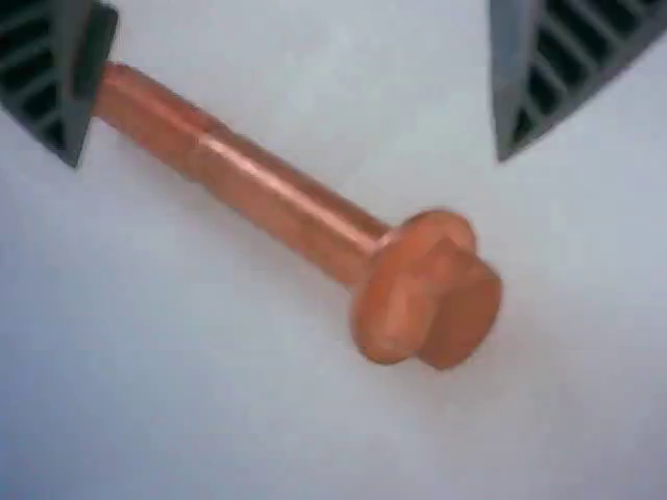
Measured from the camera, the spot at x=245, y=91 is 14.2 cm away.
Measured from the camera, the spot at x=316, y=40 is 13.9 cm away.
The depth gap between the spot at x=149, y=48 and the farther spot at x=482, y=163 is 2.2 cm.
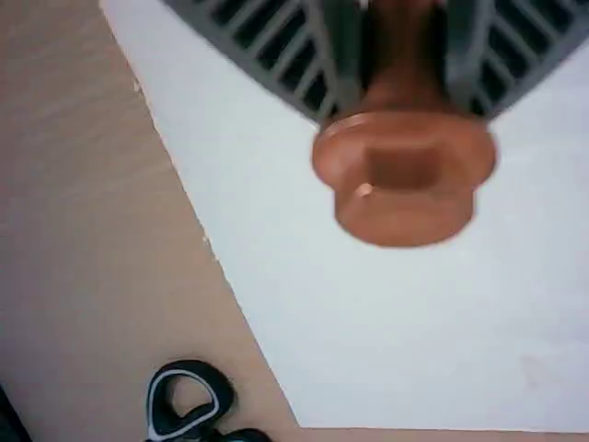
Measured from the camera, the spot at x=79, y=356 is 22.4 cm away.
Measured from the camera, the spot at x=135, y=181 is 27.1 cm away.
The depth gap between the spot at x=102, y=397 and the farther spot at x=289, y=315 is 4.2 cm.
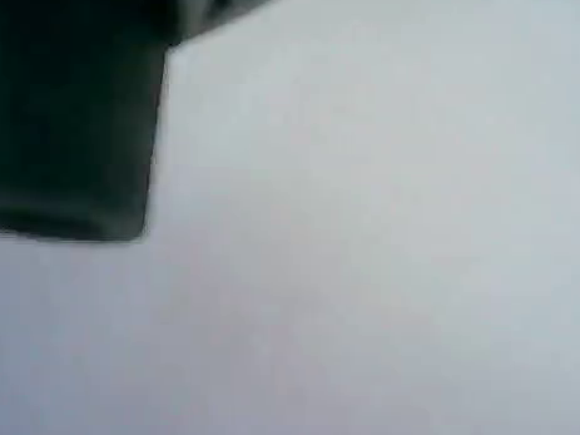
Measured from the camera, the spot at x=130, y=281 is 18.3 cm away.
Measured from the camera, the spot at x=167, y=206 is 16.8 cm away.
